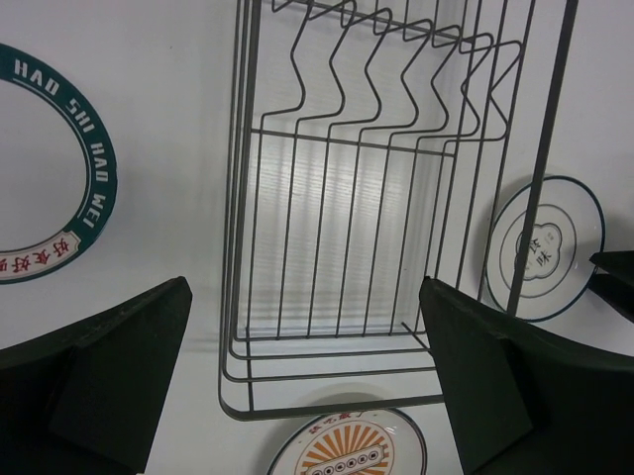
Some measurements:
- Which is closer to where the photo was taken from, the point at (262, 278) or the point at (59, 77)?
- the point at (59, 77)
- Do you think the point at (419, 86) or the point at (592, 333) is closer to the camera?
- the point at (419, 86)
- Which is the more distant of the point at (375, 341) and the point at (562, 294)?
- the point at (562, 294)
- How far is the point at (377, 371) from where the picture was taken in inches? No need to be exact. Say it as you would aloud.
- seventeen inches
